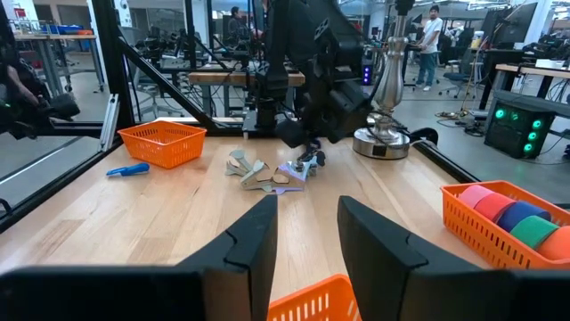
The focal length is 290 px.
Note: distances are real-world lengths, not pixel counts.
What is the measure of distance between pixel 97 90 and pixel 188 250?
15.060ft

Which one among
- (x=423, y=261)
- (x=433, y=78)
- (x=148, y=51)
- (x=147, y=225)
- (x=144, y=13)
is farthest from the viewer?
(x=433, y=78)

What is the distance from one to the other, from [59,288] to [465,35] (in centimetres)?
526.9

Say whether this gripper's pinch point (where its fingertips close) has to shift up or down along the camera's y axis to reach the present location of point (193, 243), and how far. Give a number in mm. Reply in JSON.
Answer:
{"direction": "down", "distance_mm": 87}

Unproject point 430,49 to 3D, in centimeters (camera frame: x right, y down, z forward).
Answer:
(209.3, -159.1, 412.0)

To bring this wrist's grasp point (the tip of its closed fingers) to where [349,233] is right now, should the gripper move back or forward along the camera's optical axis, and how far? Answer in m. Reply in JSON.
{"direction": "back", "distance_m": 0.019}

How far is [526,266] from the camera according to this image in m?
0.299

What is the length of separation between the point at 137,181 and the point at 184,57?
201.1 centimetres

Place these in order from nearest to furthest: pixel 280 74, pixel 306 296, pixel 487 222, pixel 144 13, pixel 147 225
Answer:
pixel 306 296 → pixel 487 222 → pixel 147 225 → pixel 280 74 → pixel 144 13

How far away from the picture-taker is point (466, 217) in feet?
1.218

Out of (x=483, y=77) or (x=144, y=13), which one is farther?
(x=483, y=77)

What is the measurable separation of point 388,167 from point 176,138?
473 millimetres

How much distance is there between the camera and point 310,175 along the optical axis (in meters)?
0.559

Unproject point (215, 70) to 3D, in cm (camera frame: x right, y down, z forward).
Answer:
(-45.3, -58.6, 188.9)

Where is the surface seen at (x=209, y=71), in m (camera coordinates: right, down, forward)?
(-0.486, -0.578, 1.882)

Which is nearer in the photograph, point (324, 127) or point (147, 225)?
point (147, 225)

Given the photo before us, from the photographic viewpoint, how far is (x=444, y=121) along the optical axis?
399.6 centimetres

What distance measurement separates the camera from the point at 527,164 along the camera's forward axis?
2.830m

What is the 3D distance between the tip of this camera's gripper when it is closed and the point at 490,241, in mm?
337

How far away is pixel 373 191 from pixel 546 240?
239mm

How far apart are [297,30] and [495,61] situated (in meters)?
3.832

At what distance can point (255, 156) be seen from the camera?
0.638m

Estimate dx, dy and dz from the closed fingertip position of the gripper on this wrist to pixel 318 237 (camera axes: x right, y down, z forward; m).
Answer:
(0.034, 0.083, 0.275)

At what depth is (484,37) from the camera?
3685 mm

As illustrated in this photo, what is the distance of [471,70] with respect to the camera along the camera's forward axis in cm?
403.2

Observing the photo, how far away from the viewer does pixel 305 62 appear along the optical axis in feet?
1.872

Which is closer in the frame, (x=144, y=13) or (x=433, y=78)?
(x=144, y=13)
